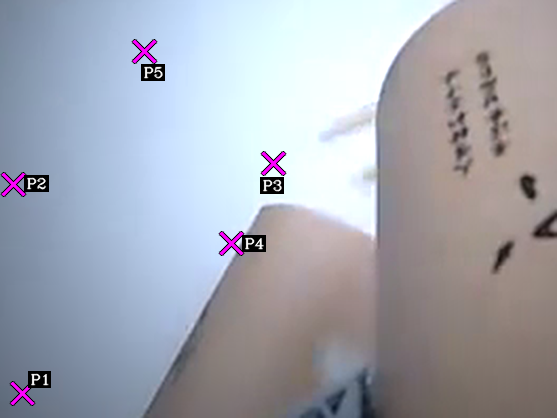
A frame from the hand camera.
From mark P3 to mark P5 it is 8.1 cm.
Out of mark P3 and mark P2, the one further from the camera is mark P2.
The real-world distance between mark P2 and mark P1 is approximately 8.7 cm.
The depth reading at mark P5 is 40.2 cm.
